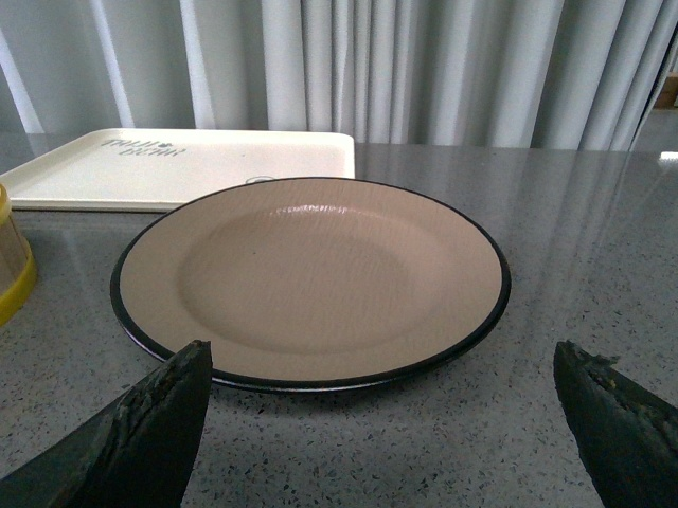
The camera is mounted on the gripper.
### Relative to where the hand is now, is the tan plate located at (319, 283) left or right?
a. right
b. left
b.

### Tell me the along-axis distance from the gripper's tips to the tan plate located at (319, 283).
a. 11.5in
b. 5.9in
b.

